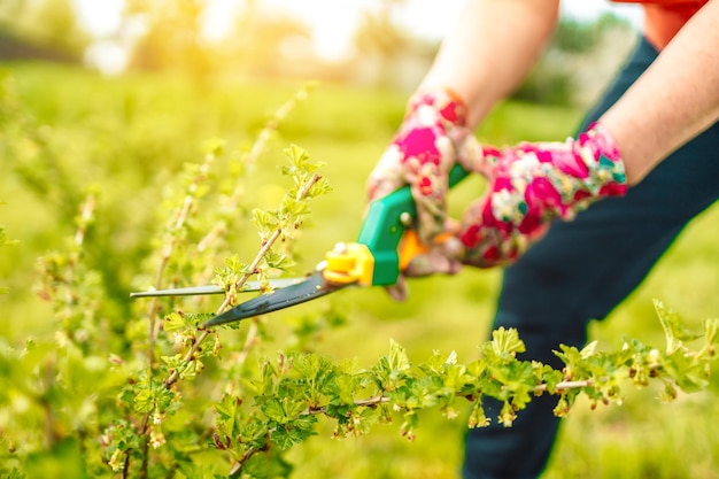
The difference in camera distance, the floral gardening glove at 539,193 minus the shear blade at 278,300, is fourteen centimetres.
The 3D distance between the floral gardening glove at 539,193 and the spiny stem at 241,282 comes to thirty-five centimetres.
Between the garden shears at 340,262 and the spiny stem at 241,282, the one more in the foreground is the spiny stem.
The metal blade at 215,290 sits eighty centimetres from the camera.
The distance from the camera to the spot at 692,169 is one hundred one centimetres.
